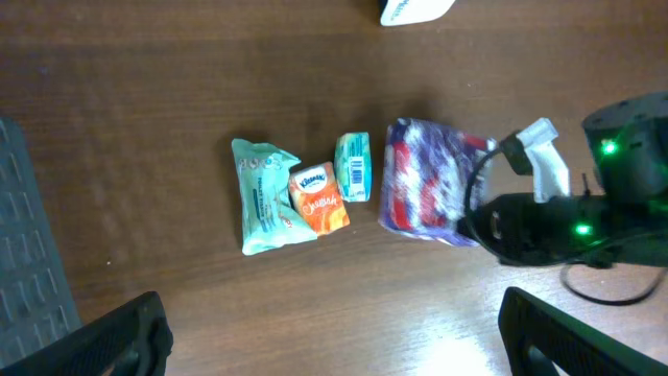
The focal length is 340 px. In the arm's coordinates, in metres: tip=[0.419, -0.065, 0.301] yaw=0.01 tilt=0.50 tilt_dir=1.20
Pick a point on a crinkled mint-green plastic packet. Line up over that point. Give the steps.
Crinkled mint-green plastic packet: at (275, 226)
Going straight down, the gripper lands at: (283, 221)
Offset right in the image ≈ -0.008 m
Offset up in the image ≈ -0.005 m
Image right, in the arm's axes = (cos(yaw), sin(yaw)) = (cos(0.01), sin(0.01)) = (1.000, 0.010)
Image up, in the arm's axes = (-sin(yaw), cos(yaw)) = (-0.010, 1.000)
Move = offset right · image right + offset up · image up = -0.008 · (1.000, 0.010) + (-0.005) · (-0.010, 1.000) = (-0.008, -0.005) m
Goal = tip + move = (0.419, -0.065) + (-0.008, -0.005) = (0.411, -0.070) m
Distance to move = √((-0.008)² + (-0.005)²) = 0.009 m
Already lined up (within 0.02 m)? 0.009 < 0.02, so yes
